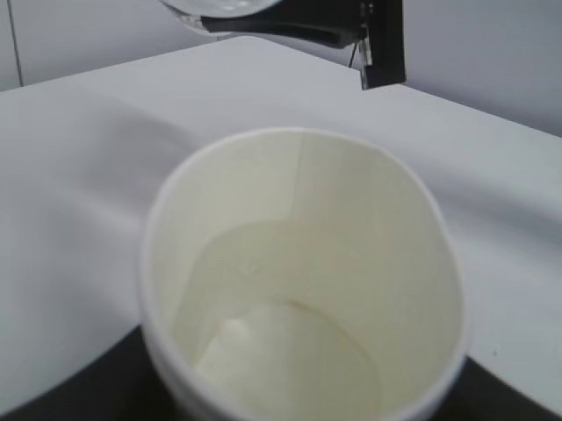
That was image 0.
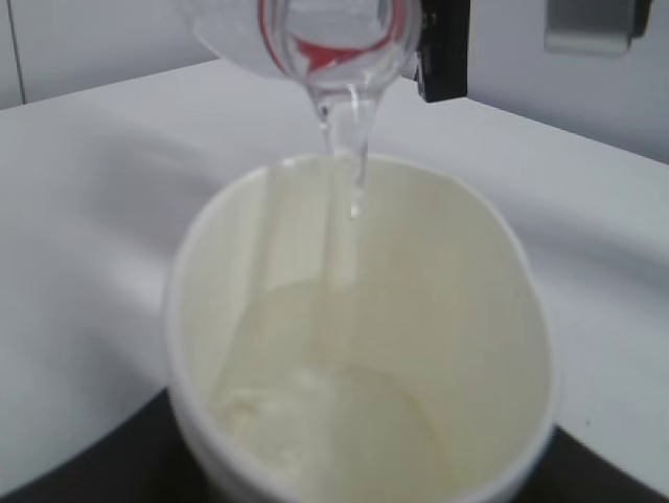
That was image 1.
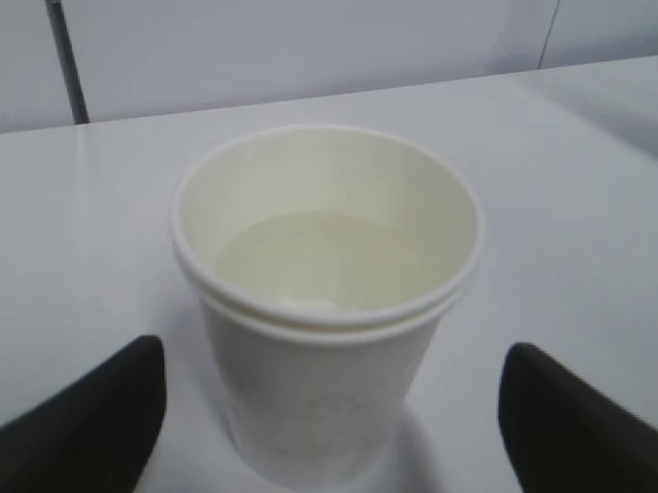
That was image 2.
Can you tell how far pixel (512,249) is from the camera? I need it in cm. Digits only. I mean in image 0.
31.0
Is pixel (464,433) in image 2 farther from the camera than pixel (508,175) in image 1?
No
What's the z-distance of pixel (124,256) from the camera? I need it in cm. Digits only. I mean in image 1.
26.3
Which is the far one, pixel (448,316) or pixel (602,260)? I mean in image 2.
pixel (602,260)
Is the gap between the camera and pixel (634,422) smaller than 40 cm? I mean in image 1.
Yes
